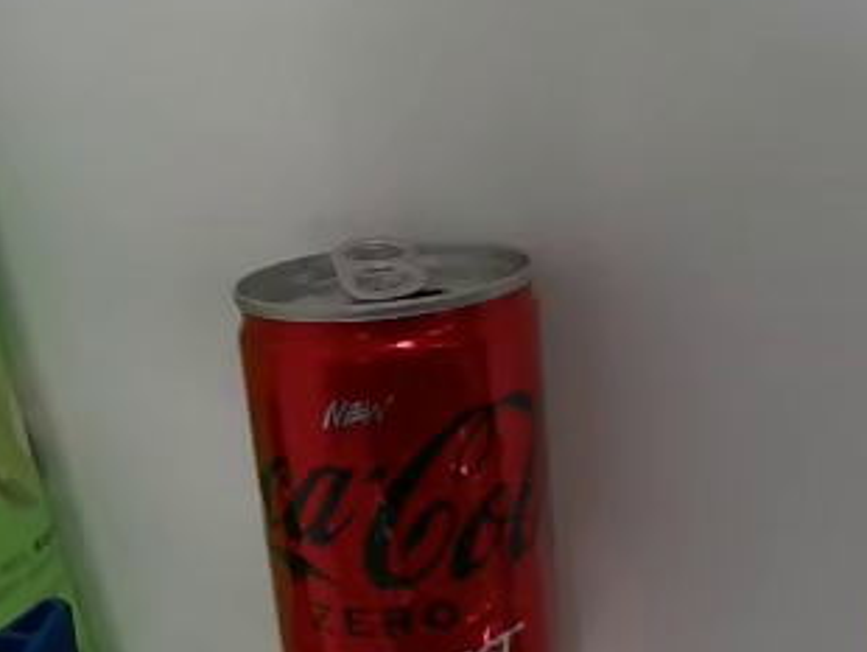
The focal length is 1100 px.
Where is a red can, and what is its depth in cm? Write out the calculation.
Position in the image: (401, 446)
Edges: (271, 567), (550, 539)
Span in the image = √((550 - 271)² + (567 - 539)²) = 280 px
Actual span ≈ 4.8 cm
Distance from the camera = focal length · actual span / span in the image = 1100 · 4.8 / 280 = 18.9 cm
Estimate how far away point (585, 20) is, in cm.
19.4
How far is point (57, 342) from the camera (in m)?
0.268
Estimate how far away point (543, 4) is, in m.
0.196
